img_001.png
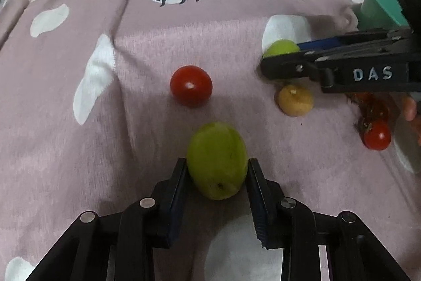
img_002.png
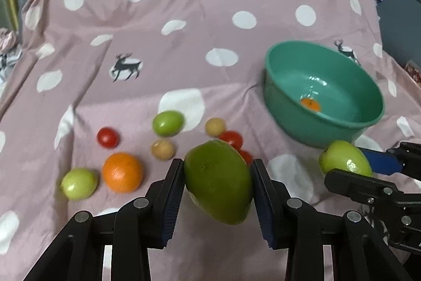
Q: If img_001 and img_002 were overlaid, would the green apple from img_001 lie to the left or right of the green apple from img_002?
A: right
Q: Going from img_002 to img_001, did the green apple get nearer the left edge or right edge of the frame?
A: right edge
